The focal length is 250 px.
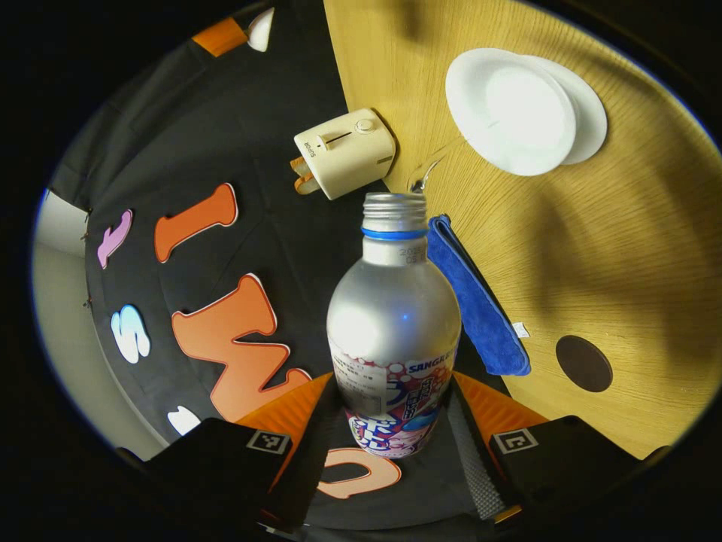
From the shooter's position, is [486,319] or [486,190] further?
[486,319]

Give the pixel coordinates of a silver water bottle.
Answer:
[394,316]

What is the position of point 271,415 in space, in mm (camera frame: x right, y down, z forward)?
(-45, 76, 88)

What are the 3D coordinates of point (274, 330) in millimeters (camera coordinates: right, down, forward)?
(-196, 149, 501)

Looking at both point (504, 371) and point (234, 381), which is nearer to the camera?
point (504, 371)

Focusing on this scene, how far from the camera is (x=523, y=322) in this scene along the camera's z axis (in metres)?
0.277

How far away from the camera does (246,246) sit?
1.815ft

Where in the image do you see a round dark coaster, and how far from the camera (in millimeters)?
(583, 363), 161 millimeters

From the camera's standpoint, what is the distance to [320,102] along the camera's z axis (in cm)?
44.8

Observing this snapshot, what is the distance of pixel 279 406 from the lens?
0.320 ft

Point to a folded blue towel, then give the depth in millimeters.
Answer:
(479,300), 352 millimeters

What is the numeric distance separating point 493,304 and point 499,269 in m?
0.075

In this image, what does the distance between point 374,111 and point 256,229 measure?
0.398 metres

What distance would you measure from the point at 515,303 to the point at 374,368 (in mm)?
278

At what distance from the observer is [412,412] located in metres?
0.099

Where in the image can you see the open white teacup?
[512, 113]

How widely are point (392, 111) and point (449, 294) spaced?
35.1 centimetres

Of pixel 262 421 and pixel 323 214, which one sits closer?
pixel 262 421

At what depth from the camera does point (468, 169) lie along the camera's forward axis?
230 mm

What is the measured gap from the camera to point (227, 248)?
549 millimetres

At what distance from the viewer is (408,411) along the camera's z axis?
9.7cm
